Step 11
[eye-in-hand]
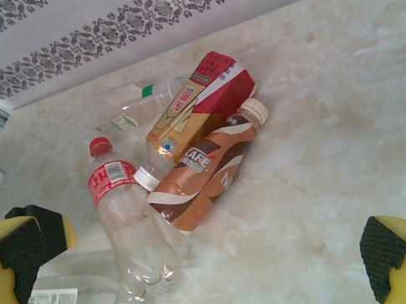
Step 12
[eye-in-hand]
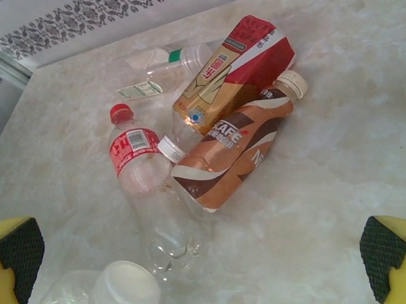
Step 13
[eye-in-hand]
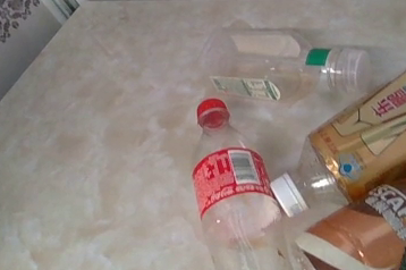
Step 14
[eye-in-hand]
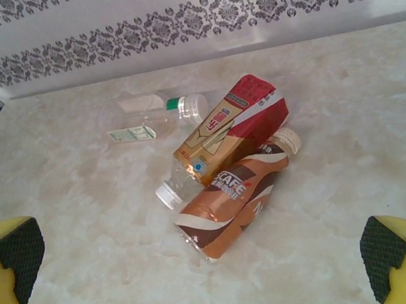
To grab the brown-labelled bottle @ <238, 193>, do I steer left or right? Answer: right
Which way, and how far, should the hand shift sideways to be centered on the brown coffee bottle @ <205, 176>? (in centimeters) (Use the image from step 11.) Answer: right: 0.5
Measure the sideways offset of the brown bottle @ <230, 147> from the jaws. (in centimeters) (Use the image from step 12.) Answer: right: 2.7
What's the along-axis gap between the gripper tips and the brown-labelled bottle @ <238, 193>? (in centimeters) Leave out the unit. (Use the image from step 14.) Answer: 18.5
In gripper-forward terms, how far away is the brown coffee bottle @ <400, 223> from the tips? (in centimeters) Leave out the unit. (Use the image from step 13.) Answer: 13.8
